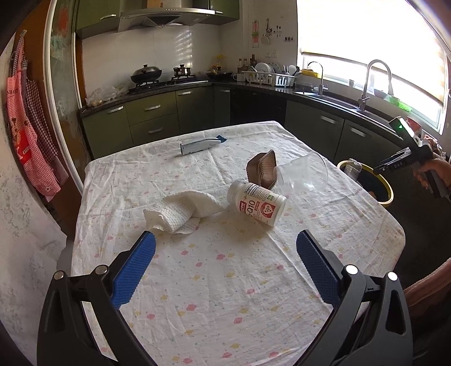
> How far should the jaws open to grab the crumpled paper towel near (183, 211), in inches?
2.4 inches
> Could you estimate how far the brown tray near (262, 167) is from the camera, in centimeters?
28.2 centimeters
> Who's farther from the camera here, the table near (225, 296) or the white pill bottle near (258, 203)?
The white pill bottle
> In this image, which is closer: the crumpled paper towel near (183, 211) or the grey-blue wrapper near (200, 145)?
The crumpled paper towel
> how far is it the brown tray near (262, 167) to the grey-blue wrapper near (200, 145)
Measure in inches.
8.0 inches
